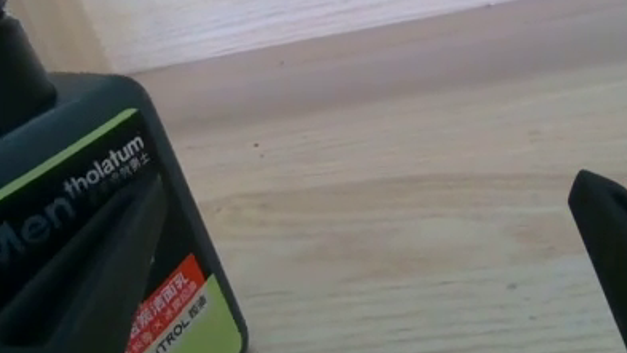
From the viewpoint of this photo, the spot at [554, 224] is 8 in away.
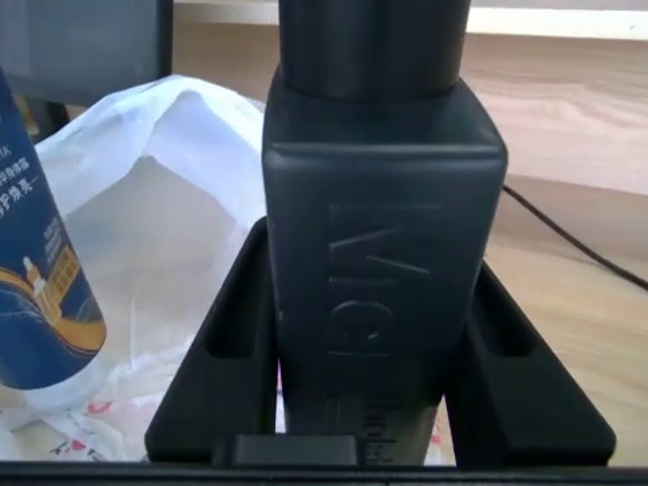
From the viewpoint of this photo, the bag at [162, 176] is 11 in away.
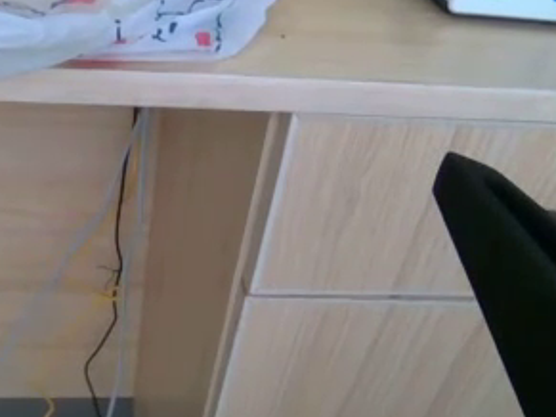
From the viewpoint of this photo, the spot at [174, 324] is 26 in away.
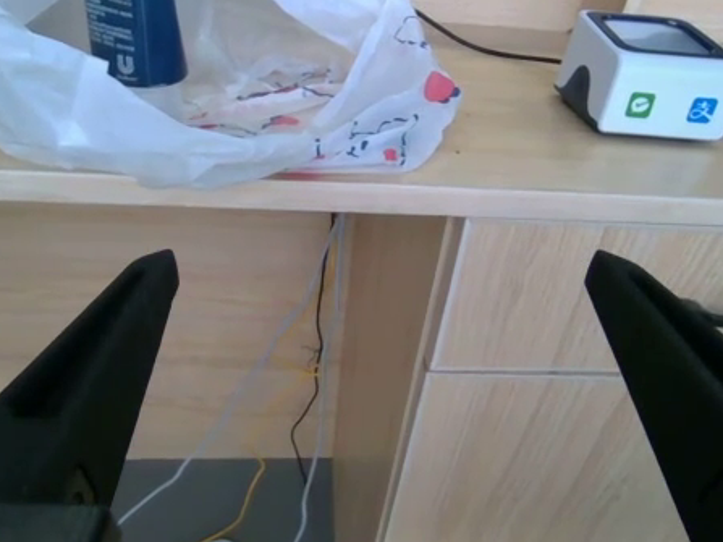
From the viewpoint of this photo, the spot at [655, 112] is 15 in away.
